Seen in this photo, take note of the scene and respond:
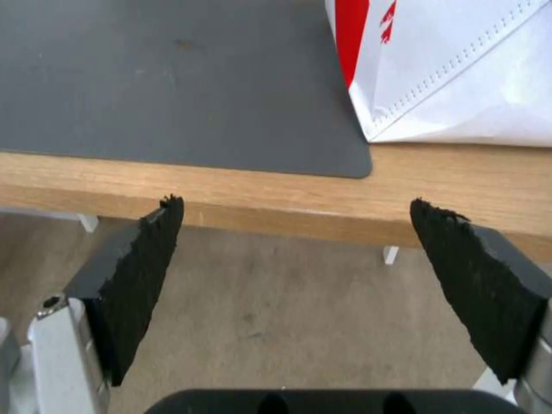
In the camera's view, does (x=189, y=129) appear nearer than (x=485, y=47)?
No

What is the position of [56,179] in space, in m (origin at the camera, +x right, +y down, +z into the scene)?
(-0.208, -0.021, 0.259)

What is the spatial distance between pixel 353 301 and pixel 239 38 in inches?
37.26

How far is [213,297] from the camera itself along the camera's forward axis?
1.112m

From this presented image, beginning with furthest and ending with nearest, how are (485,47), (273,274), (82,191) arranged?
(273,274), (82,191), (485,47)

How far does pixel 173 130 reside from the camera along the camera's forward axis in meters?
0.280

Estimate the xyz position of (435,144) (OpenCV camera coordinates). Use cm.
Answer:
(14.6, -4.4, 25.5)

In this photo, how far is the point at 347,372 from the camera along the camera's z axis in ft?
3.232

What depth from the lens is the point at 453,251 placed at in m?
0.103

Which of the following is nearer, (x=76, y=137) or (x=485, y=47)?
(x=485, y=47)

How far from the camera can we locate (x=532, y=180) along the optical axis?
0.754ft

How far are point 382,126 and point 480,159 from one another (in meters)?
0.089

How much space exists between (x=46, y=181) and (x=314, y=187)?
249 mm

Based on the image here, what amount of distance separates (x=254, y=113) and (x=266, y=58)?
0.089 meters

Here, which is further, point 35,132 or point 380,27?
point 35,132

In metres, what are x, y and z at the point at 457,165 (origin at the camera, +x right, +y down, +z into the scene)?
(0.158, -0.028, 0.242)

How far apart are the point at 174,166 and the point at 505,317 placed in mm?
243

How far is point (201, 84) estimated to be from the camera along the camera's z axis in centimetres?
32.0

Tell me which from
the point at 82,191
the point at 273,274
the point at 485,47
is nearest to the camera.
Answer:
the point at 485,47

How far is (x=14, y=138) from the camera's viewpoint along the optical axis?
285mm

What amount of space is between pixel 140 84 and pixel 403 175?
0.970 feet

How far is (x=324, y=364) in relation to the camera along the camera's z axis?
3.270ft

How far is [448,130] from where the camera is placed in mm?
235
